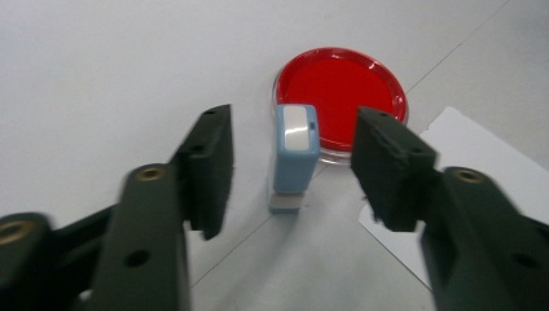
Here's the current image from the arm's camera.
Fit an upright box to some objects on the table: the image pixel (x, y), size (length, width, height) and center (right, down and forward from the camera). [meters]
- light blue box: [297, 154]; [0.027, 0.016, 0.047]; [0.007, 0.004, 0.126] m

